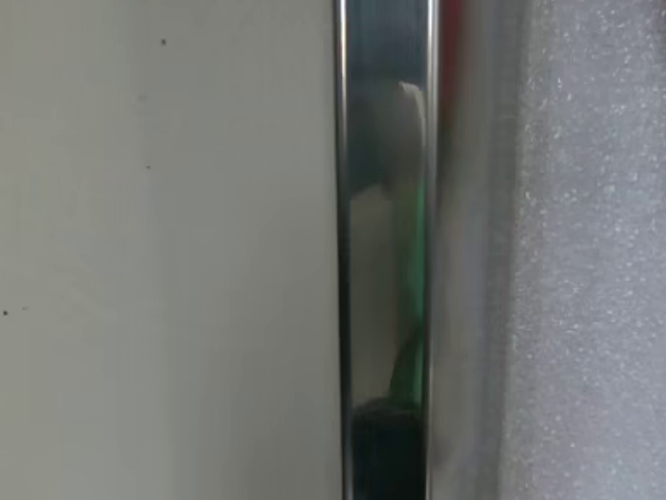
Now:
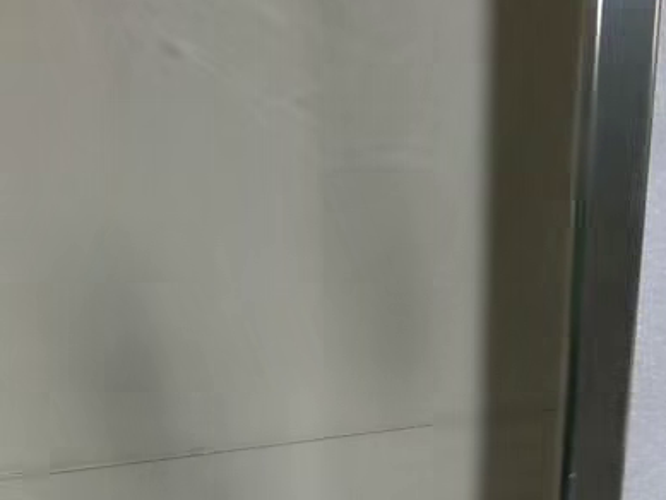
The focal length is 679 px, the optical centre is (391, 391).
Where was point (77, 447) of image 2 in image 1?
out of view
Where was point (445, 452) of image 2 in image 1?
out of view
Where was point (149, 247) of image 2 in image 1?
out of view
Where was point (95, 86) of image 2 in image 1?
out of view
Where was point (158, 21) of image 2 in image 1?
out of view
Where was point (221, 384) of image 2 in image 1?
out of view
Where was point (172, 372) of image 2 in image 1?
out of view
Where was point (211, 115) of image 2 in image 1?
out of view
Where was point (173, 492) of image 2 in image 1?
out of view
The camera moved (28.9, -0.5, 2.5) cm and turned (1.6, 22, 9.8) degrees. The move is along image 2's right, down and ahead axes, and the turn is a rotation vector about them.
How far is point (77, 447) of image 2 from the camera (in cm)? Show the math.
Match in image 1: out of view, so can't triangulate
Depth ≈ 13.9 cm
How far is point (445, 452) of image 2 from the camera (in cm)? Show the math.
Match in image 1: out of view, so can't triangulate
Depth ≈ 15.6 cm
